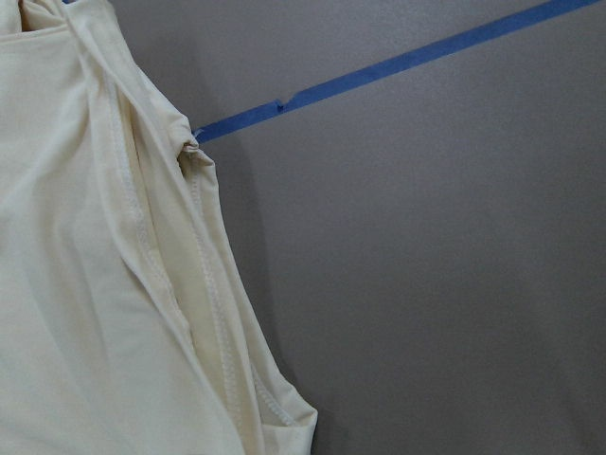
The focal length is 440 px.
**For this image, determine the depth of pixel (60,266). [cm] A rough figure will do. Spell it out.**
Twenty-seven centimetres.

**Distance of pixel (460,242) relative to pixel (418,52) in cm? A rough figure will do. Spell it out.**
Eleven centimetres.

**Tell me the distance between the camera and pixel (212,234). [cm] A rough figure will do. Spell it out.**
Twenty-six centimetres.

**Find the depth of pixel (460,242). [cm] A rough figure will do. Spell it out.**
Twenty-three centimetres.

